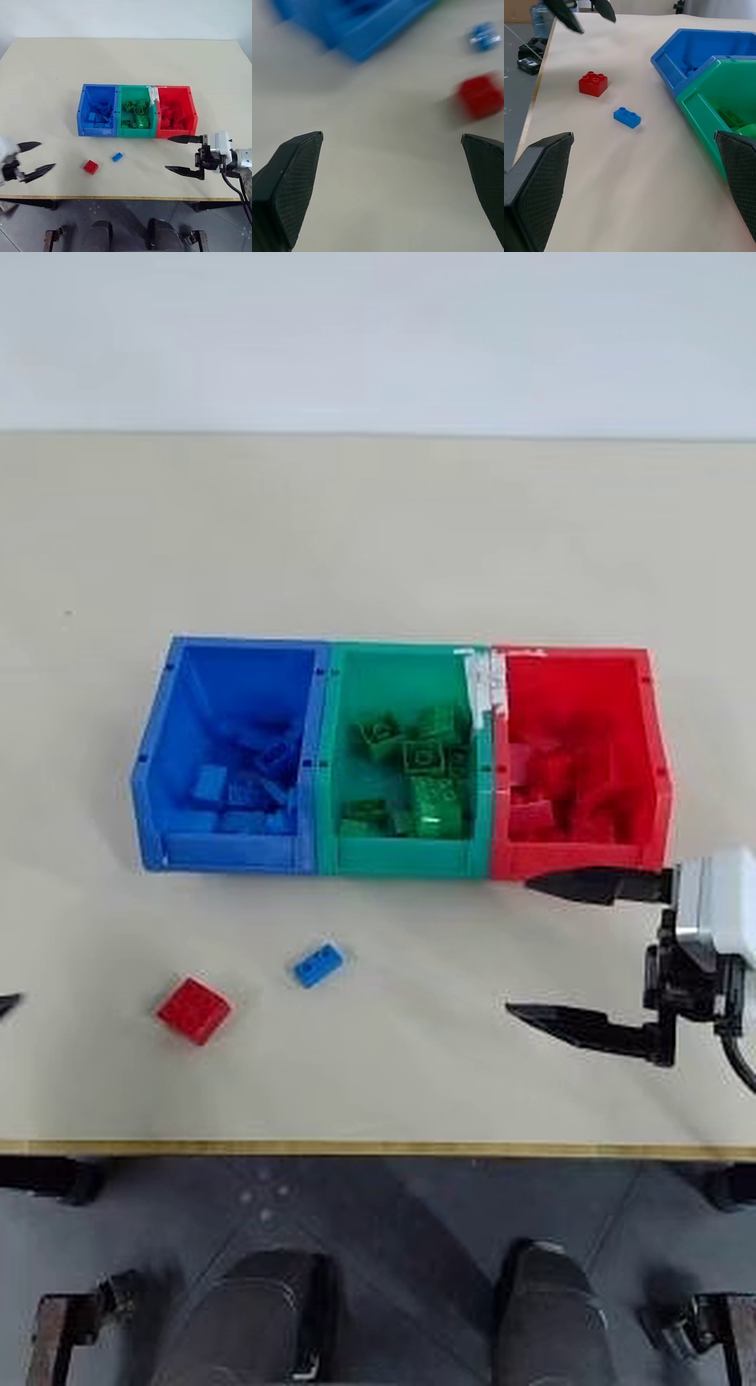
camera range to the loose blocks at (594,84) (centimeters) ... 29
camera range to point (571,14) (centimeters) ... 31
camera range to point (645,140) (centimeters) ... 24
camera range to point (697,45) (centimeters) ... 34
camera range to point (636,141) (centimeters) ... 23
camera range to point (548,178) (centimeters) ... 7
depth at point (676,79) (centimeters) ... 27
